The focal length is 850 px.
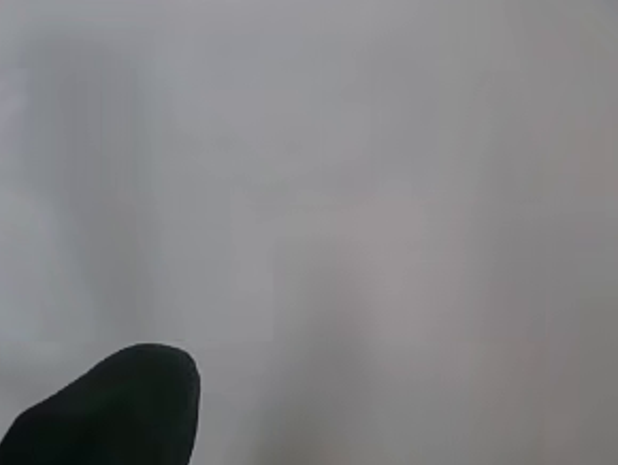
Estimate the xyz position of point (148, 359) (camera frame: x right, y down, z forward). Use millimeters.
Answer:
(-18, 14, 97)

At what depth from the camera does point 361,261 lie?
150mm

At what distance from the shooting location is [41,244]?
17.3 cm

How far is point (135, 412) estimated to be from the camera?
8.4 cm

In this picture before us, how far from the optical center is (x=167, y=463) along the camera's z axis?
89 millimetres

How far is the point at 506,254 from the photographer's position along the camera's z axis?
14.0cm

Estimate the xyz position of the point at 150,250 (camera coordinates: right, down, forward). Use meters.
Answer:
(-0.030, 0.004, 0.167)

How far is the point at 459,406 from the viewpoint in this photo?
0.129 meters

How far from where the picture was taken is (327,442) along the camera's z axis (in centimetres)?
13.4

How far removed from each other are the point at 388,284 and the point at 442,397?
0.024 m

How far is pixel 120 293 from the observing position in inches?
6.41

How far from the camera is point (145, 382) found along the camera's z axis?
0.295 ft

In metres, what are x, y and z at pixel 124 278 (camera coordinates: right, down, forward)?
(-0.035, 0.009, 0.164)
